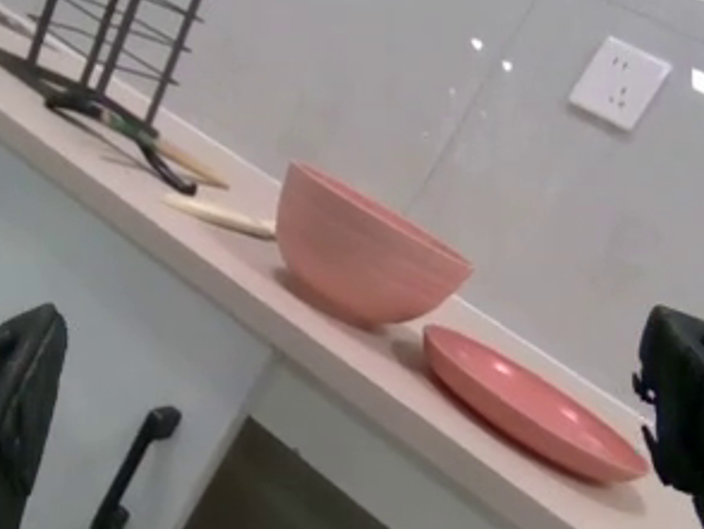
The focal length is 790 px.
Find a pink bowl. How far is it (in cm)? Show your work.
Pixel: (374, 269)
Edge pixels: (278, 214), (435, 305)
Apparent size = sqrt((435 - 278)^2 + (305 - 214)^2) = 181 px
Physical size ≈ 12.0 cm
Depth = focal length * physical size / apparent size = 790 * 12.0 / 181 = 52.4 cm
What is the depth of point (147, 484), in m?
0.51
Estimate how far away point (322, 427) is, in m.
0.45
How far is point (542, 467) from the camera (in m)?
0.44
